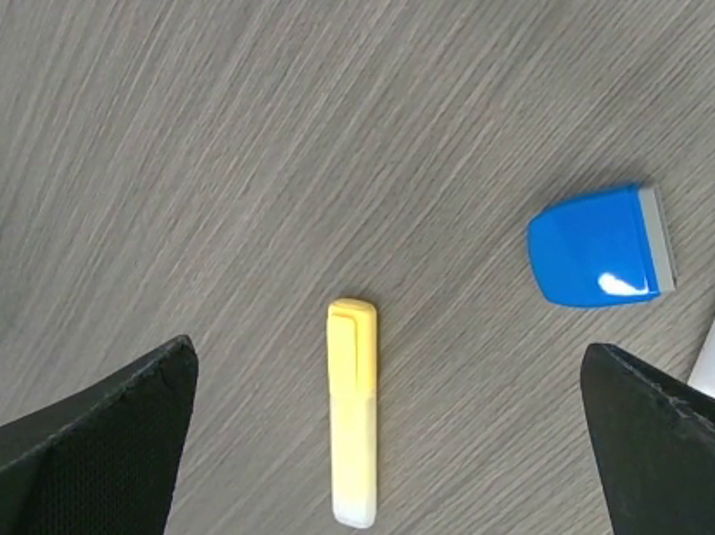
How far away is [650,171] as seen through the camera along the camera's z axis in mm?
248

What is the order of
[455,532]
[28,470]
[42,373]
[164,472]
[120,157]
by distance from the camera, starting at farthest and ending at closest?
[42,373] > [120,157] > [455,532] > [164,472] > [28,470]

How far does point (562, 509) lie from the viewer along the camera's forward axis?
11.76 inches

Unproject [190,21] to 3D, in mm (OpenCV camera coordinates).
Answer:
(-80, -119, 332)

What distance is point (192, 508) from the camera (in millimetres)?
416

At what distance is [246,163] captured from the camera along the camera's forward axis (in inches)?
13.24

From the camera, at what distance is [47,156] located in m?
0.402

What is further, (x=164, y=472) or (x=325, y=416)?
(x=325, y=416)

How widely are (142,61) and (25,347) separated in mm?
216

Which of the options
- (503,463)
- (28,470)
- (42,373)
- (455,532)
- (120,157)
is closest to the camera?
(28,470)

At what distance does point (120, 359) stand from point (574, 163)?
29.0 centimetres

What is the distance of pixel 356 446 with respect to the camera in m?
0.329

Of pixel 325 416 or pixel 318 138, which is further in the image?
pixel 325 416

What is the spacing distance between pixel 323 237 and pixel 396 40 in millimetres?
96

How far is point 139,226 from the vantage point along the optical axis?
38.1cm

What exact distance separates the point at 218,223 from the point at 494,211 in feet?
0.483

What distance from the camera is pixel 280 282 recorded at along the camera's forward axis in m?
0.344

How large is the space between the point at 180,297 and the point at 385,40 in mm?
181

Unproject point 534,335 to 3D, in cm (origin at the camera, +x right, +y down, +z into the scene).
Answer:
(7.6, 2.9, 28.6)

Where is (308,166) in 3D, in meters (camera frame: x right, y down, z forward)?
(-0.023, -0.047, 0.320)

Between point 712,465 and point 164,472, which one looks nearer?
point 712,465

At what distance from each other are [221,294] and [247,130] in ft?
0.291

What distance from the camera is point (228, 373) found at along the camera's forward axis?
375 millimetres
